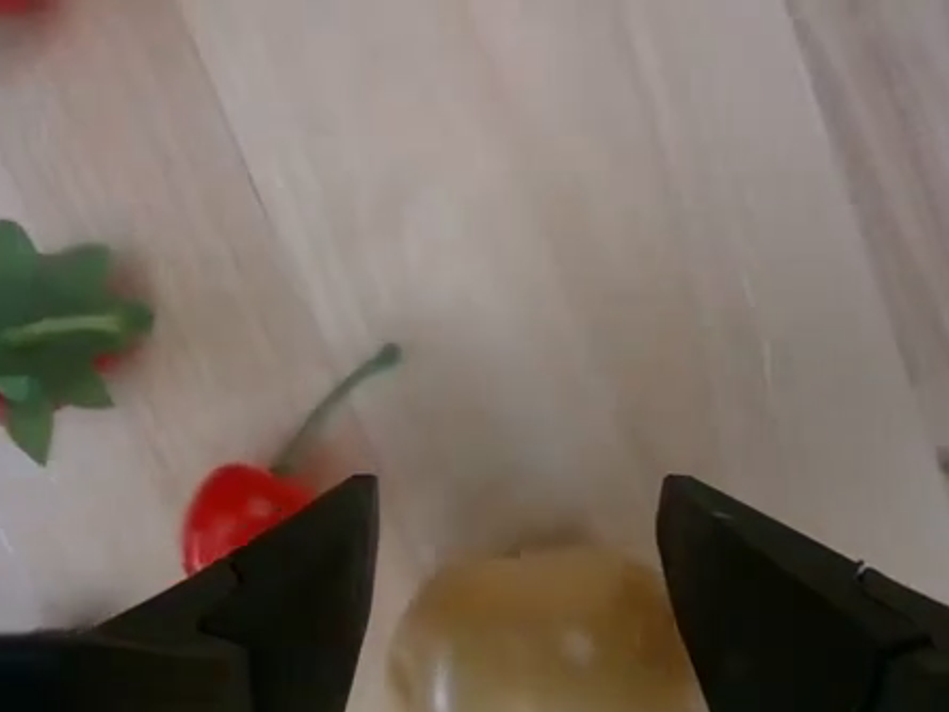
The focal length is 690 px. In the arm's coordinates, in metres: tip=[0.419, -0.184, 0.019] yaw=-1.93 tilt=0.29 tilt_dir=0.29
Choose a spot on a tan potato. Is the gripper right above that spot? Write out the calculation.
Tan potato: at (540, 661)
Where the gripper would land: (532, 481)
Gap right in the picture: about 0.003 m
Gap up in the picture: about -0.028 m
Picture right, in the arm's axes = (cos(yaw), sin(yaw)) = (cos(-1.93), sin(-1.93)) = (-0.352, -0.936)
Picture up, in the arm's axes = (-sin(yaw), cos(yaw)) = (0.936, -0.352)
Move = gap right * picture right + gap up * picture up = 0.003 * (-0.352, -0.936) + (-0.028) * (0.936, -0.352) = (-0.027, 0.007) m
Target = tip + move = (0.419, -0.184) + (-0.027, 0.007) = (0.392, -0.177) m
Distance to move = sqrt((-0.027)^2 + 0.007^2) = 0.028 m
Lined up (within 0.02 m)? 0.028 >= 0.02, so no
